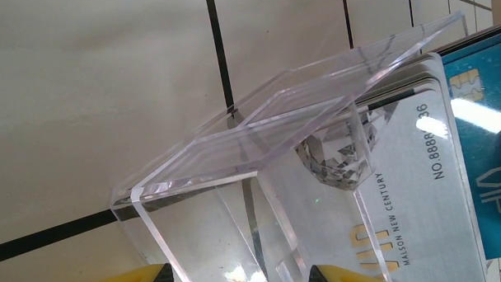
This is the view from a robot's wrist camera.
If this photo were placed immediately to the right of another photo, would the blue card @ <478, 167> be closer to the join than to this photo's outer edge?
no
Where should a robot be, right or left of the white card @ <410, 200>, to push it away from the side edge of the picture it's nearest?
right
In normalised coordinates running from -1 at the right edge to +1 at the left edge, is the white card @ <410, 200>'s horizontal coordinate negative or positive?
negative
